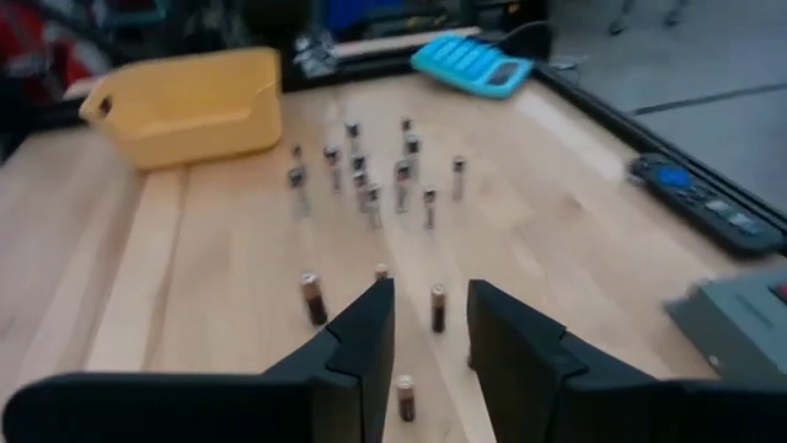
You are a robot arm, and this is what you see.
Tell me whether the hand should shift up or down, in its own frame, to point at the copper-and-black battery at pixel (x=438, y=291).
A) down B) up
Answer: A)
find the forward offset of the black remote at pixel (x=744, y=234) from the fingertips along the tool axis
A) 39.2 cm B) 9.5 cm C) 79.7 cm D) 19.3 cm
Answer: D)
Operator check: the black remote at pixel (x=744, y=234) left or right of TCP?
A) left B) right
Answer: B)
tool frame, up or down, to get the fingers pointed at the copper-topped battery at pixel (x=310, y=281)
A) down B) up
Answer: A)
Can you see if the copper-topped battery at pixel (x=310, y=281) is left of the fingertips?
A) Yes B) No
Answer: A)
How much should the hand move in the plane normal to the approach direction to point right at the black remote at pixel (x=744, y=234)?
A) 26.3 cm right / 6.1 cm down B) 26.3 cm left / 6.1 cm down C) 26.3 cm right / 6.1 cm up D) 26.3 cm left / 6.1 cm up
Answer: A)
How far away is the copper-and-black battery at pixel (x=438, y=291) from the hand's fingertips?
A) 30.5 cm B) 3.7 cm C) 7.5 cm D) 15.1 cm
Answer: D)
